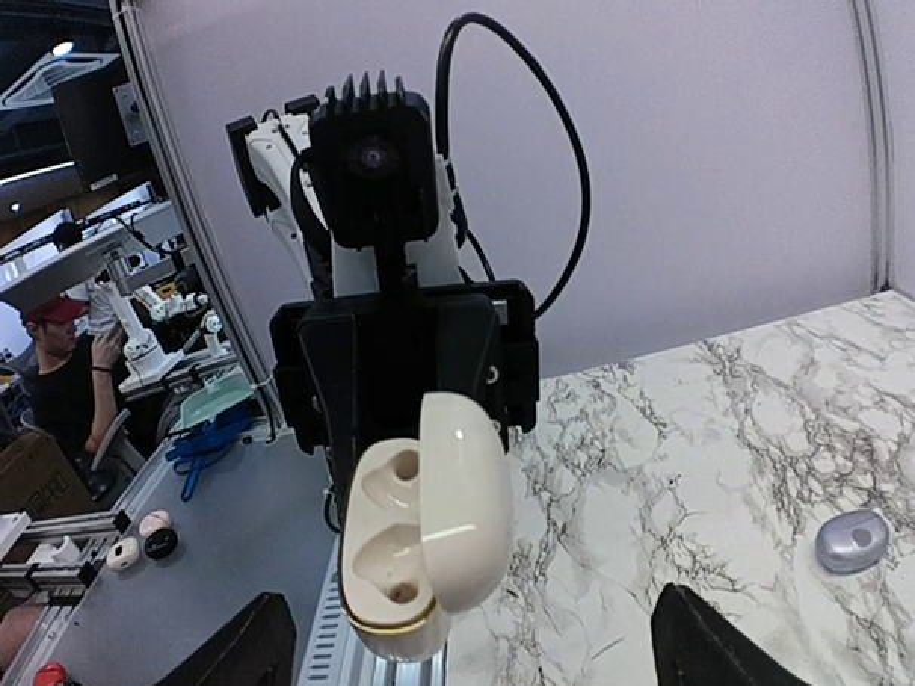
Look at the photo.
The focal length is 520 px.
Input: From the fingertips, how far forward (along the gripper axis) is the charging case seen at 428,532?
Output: Roughly 1.3 cm.
